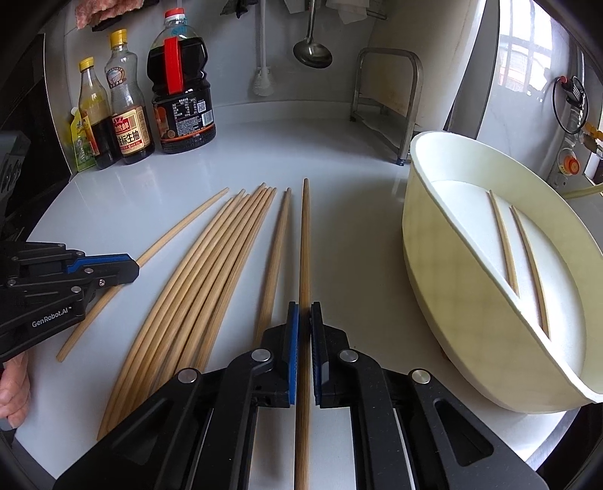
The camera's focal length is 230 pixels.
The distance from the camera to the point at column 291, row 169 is 26.4 cm.
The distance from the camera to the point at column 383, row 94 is 29.4 cm.
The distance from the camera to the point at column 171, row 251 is 17.6 cm.
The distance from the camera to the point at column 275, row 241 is 18.1 cm.
